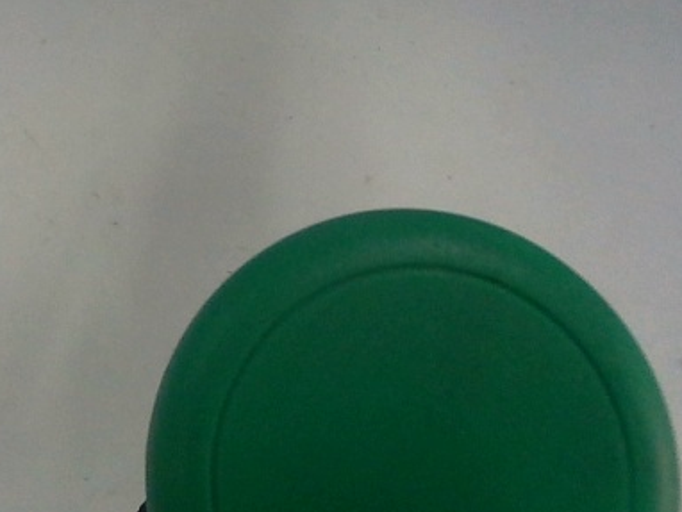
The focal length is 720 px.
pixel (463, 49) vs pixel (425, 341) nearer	Pixel (425, 341)
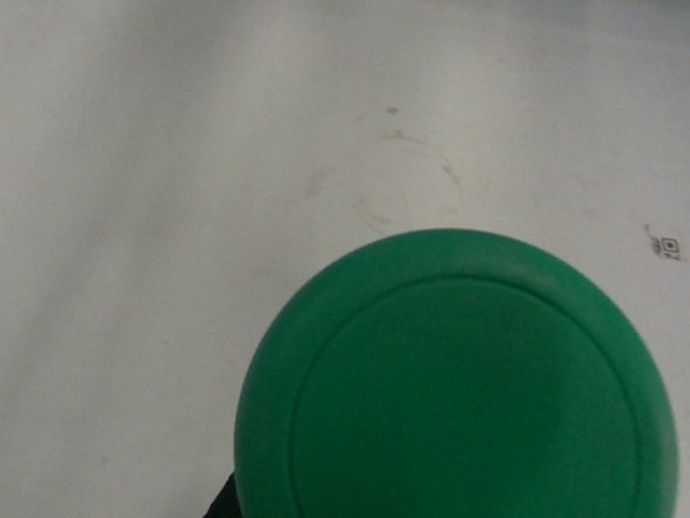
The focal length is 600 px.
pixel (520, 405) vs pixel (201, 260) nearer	Pixel (520, 405)
